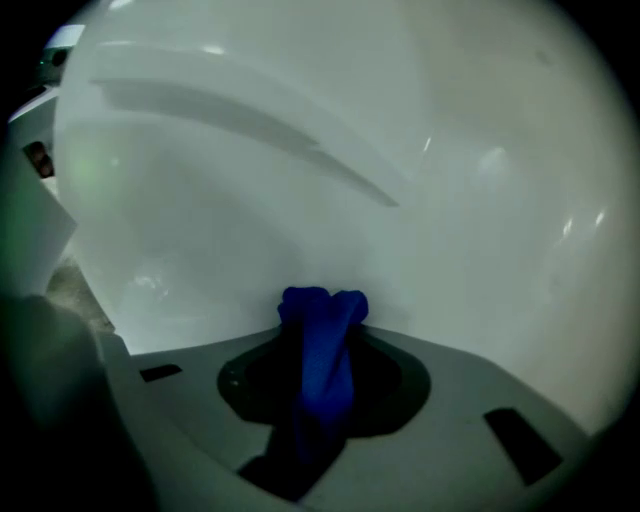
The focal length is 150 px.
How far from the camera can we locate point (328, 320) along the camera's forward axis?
3.69 inches

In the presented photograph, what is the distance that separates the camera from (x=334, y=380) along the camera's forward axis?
0.082 meters

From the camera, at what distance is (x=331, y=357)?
0.274 ft

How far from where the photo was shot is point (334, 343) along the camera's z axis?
86 mm

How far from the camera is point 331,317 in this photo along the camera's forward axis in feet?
0.311

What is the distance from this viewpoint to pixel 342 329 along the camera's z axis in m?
0.089

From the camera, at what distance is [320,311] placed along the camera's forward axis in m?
0.097

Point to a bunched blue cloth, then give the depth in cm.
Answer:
(323, 355), 8.4 cm

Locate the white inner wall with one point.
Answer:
[400,140]

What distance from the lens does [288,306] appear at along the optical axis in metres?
0.101
